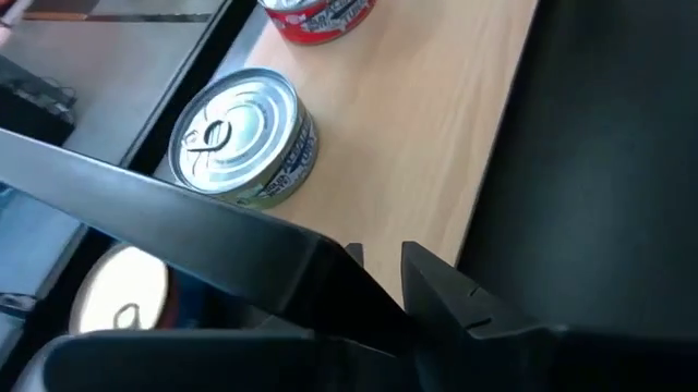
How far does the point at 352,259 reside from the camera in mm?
62

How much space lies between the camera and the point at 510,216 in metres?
0.216

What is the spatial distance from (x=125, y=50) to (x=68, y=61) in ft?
2.357

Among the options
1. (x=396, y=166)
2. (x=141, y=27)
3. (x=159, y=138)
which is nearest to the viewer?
(x=396, y=166)

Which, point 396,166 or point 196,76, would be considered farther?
point 196,76

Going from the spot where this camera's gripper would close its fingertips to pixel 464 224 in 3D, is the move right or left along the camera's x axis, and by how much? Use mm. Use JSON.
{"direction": "right", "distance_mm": 57}

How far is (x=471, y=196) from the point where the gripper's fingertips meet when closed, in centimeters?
12.6

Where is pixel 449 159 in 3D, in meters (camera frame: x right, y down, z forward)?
(0.064, -0.026, 0.231)

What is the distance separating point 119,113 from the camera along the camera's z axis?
85.59 inches

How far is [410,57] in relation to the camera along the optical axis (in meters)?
0.278

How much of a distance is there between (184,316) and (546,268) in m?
0.239

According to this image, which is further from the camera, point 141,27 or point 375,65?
point 141,27

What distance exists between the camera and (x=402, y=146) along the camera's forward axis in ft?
0.807

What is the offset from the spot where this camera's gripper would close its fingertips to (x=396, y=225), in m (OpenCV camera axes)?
(0.018, -0.002, 0.113)

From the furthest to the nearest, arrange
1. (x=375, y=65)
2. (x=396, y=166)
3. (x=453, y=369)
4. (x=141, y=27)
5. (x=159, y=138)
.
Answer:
(x=141, y=27), (x=159, y=138), (x=375, y=65), (x=396, y=166), (x=453, y=369)

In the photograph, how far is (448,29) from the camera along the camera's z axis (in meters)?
0.277

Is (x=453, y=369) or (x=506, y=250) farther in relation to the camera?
(x=506, y=250)

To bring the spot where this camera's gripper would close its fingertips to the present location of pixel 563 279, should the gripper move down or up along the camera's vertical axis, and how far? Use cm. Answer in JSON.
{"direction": "down", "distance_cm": 2.5}

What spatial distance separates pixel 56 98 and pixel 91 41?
0.718 m

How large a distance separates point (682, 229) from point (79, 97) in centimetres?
319.7

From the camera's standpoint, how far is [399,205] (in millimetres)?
228

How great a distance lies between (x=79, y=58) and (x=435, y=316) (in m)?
3.610

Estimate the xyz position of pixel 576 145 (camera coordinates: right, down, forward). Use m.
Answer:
(0.140, -0.033, 0.217)

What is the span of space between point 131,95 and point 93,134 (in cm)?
34.0

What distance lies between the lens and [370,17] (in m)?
0.312

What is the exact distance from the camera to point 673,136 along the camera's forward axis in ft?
0.652

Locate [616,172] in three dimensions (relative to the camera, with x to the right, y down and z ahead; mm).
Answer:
(154, -15, 202)
